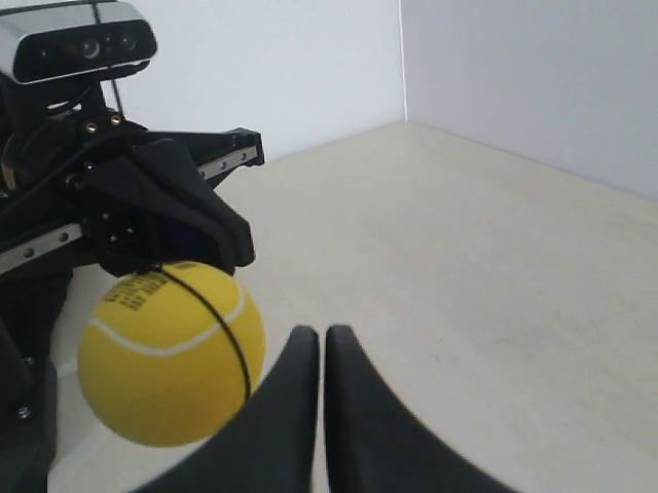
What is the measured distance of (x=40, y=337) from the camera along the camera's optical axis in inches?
19.56

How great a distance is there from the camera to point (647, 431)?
1.147 feet

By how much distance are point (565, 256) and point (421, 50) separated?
53.9cm

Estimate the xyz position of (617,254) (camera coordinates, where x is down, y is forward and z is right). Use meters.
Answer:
(0.031, 0.544, 0.308)

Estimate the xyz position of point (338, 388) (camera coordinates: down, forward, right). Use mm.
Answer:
(28, 88, 2)

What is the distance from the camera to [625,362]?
408 mm

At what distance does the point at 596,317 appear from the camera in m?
0.460

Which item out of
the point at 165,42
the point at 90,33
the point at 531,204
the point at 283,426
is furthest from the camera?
the point at 165,42

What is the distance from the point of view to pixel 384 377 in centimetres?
42.6

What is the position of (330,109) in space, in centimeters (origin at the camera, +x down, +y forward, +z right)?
(-22.3, 97.3, 0.6)

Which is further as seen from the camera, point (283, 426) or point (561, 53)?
point (561, 53)

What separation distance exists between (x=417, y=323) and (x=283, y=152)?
22.07 inches

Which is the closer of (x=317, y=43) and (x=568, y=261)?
(x=568, y=261)

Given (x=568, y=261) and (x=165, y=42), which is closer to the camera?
(x=568, y=261)

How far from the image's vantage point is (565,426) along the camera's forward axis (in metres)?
0.362

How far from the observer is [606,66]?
2.067ft

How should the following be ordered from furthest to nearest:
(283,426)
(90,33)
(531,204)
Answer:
1. (531,204)
2. (90,33)
3. (283,426)

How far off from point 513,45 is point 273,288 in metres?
0.504

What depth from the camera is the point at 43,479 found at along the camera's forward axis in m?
0.380

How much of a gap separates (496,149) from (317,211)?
0.340 meters

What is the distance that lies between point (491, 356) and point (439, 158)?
488mm

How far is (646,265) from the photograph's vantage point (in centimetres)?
51.9

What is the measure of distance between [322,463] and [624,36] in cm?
65.9
